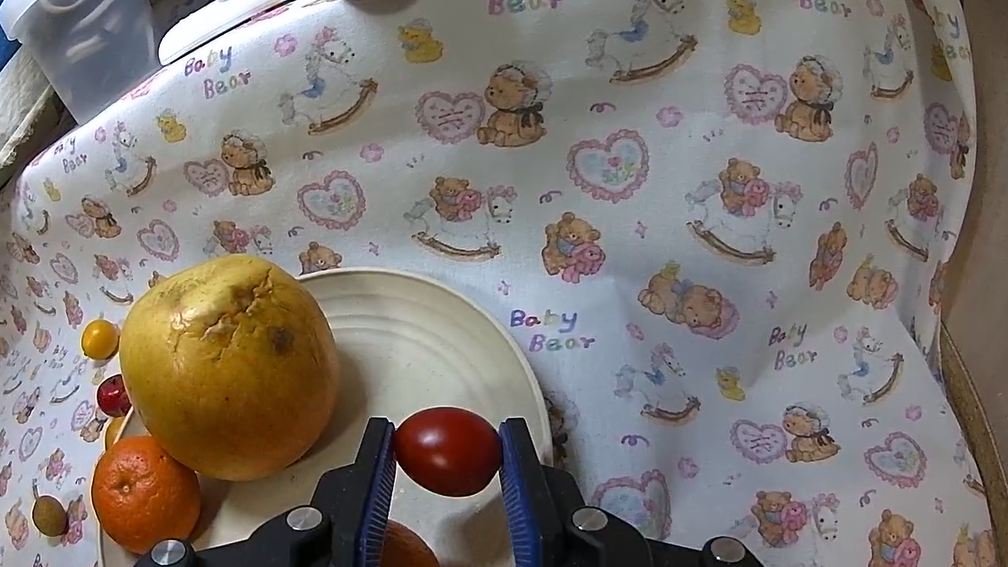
Carrying the cherry tomato located at (448, 451) to the plastic tub located at (99, 28) means a horizontal move to the left in the frame.
The photo shows the plastic tub located at (99, 28), relative to the cream plate located at (415, 346), on the left.
For the cherry tomato located at (448, 451) versus the plastic tub located at (99, 28) in the camera frame, the vertical direction is down.
the depth move for the cherry tomato located at (448, 451) to reach the plastic tub located at (99, 28), relative to the camera, is farther
The answer for where the plastic tub located at (99, 28) is vertically in the image relative to the cream plate located at (415, 346) is up.
Distance to the camera of the cherry tomato located at (448, 451), compared with the cream plate located at (415, 346): closer.
